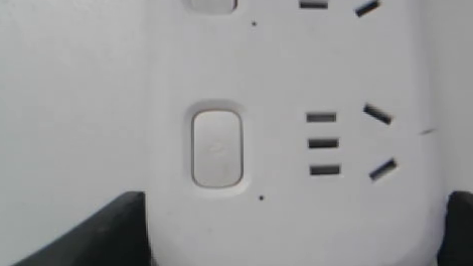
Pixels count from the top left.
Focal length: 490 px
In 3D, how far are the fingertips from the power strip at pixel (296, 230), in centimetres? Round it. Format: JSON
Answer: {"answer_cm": 1}
